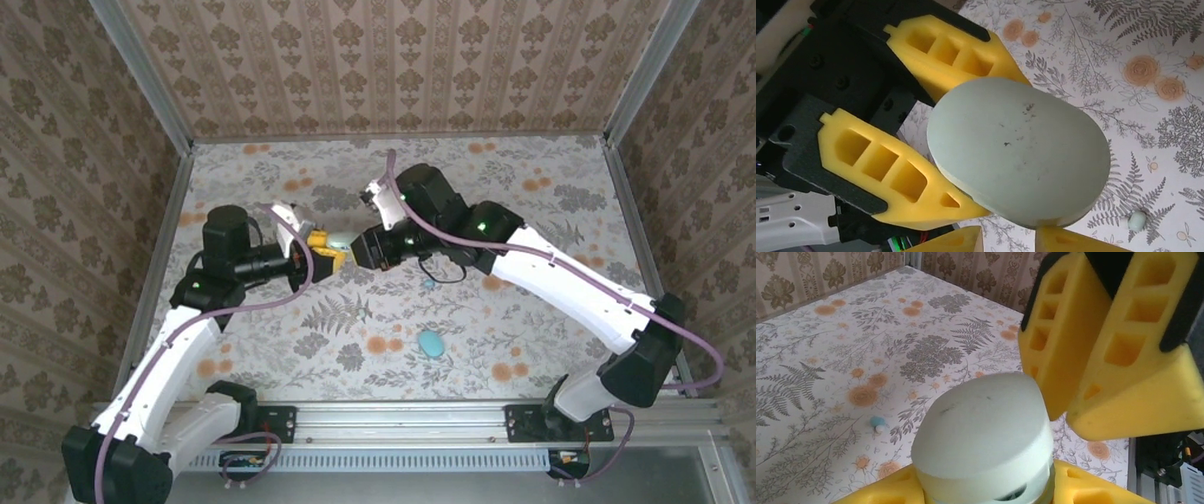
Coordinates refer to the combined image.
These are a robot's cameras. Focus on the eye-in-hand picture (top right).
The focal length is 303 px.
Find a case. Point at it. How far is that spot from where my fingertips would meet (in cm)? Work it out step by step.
Where the fingertips would meet: at (1009, 238), depth ≈ 9.3 cm
Case: at (1137, 221), depth ≈ 31.3 cm
Forward = object depth - fingertip depth = 31.3 - 9.3 = 22.0 cm
Right of the fingertips ≈ 13.7 cm
Down from the fingertips ≈ 6.7 cm
Straight-line distance = sqrt(forward^2 + right^2 + down^2) = sqrt(22.0^2 + 13.7^2 + 6.7^2) = 26.8 cm
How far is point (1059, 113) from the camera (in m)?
0.095
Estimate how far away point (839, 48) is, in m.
0.121
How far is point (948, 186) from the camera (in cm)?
10.1
